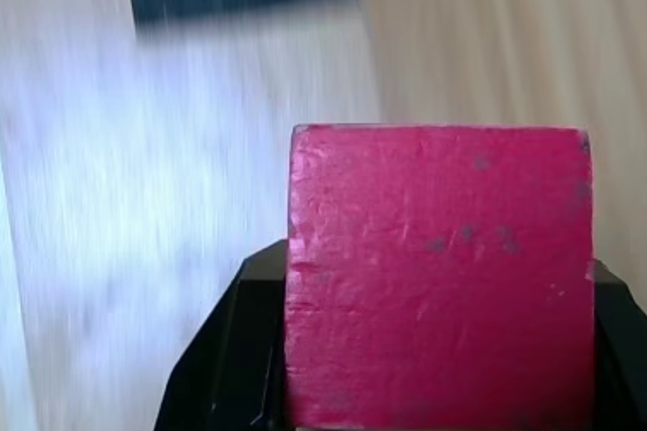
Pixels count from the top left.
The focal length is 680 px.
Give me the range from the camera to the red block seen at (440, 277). 3.5 in
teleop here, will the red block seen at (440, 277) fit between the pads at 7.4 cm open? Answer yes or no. yes
